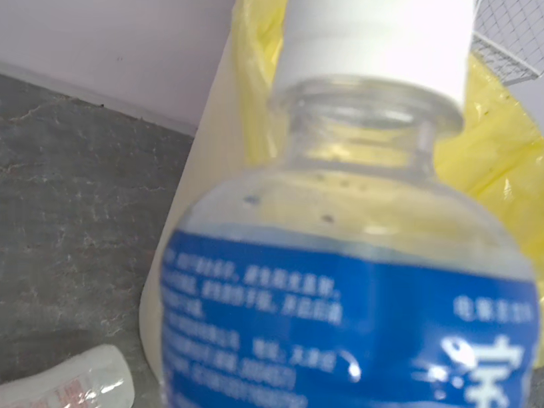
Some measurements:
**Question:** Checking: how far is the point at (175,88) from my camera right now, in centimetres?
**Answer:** Its depth is about 62.1 centimetres.

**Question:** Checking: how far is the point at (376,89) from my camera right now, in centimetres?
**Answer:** Its depth is about 6.5 centimetres.

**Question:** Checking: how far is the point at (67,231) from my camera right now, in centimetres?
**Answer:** Its depth is about 45.7 centimetres.

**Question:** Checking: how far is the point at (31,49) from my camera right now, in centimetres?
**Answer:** Its depth is about 56.2 centimetres.

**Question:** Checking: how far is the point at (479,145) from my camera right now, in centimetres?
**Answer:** Its depth is about 39.2 centimetres.

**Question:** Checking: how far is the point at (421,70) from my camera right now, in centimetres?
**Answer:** Its depth is about 6.4 centimetres.

